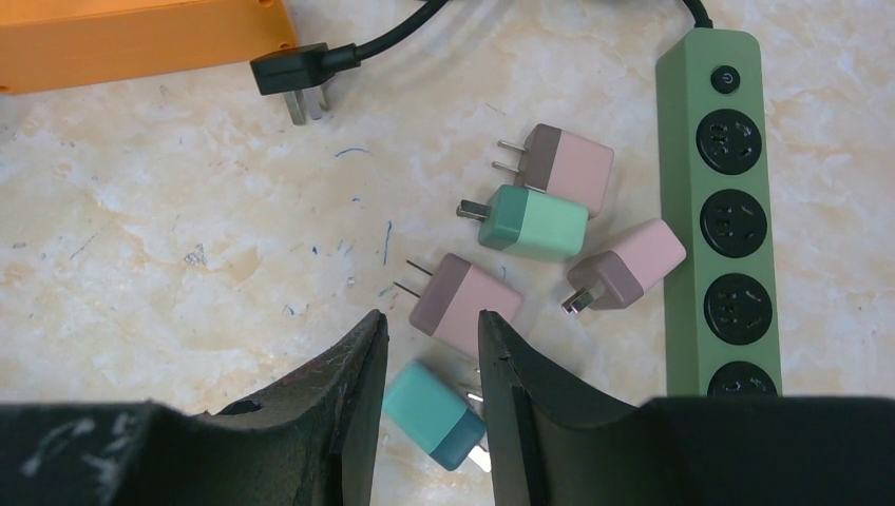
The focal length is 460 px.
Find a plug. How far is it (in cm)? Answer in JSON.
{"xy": [532, 221], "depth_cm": 21.6}
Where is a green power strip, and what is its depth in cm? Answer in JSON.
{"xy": [722, 337], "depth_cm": 22.9}
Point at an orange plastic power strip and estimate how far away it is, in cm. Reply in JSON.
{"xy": [76, 42], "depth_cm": 21.1}
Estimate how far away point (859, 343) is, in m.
0.269
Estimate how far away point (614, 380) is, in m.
0.252
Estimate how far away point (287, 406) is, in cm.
7.2
